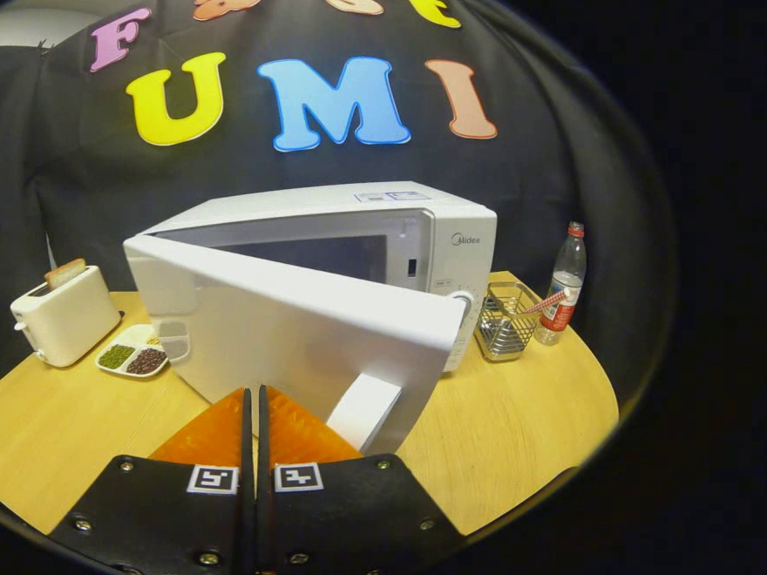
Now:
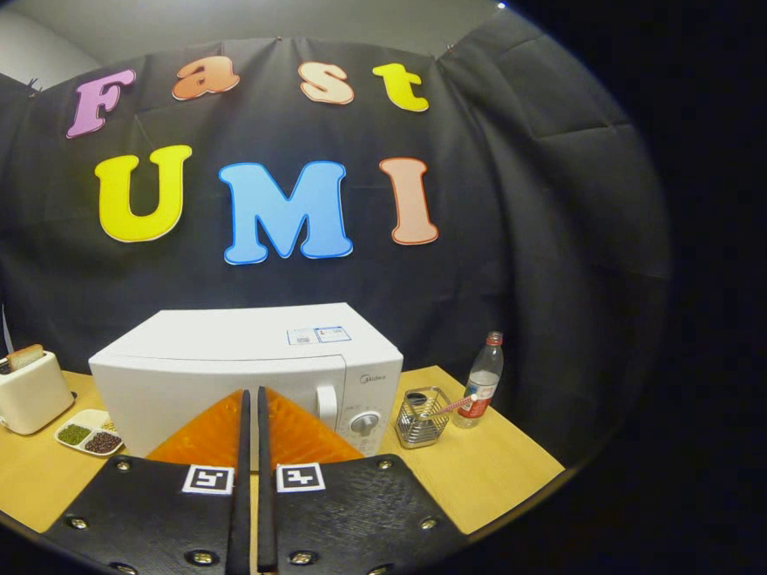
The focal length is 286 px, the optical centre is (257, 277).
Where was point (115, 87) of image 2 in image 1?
[132, 23]
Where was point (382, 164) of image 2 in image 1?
[427, 63]
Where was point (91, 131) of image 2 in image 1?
[114, 61]
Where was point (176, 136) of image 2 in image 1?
[206, 47]
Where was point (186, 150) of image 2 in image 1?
[219, 55]
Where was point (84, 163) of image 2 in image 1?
[112, 89]
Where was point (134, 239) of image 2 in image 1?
[176, 140]
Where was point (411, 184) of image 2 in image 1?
[461, 83]
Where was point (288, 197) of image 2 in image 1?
[334, 87]
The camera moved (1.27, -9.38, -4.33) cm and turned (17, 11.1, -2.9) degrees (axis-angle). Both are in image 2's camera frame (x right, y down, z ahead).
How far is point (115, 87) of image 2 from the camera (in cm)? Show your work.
Same point in image 1: (132, 23)
Lens distortion: too large to triangulate
Depth ≈ 71.0 cm
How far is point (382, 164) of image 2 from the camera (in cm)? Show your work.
Same point in image 1: (427, 63)
Lens distortion: too large to triangulate
Depth ≈ 70.7 cm
